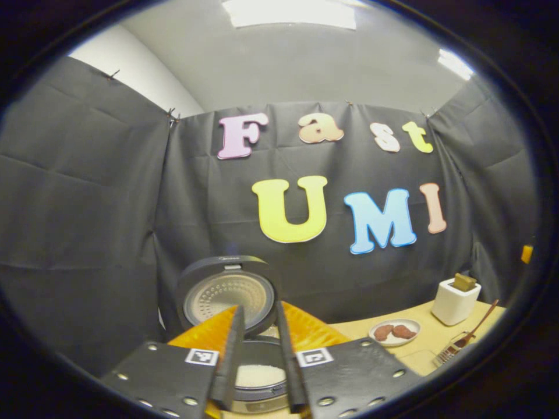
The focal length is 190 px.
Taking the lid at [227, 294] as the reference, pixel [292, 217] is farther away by 18.5 inches.
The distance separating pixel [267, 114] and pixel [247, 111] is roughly 5.7 inches.
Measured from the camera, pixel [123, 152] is 25.0 inches away.
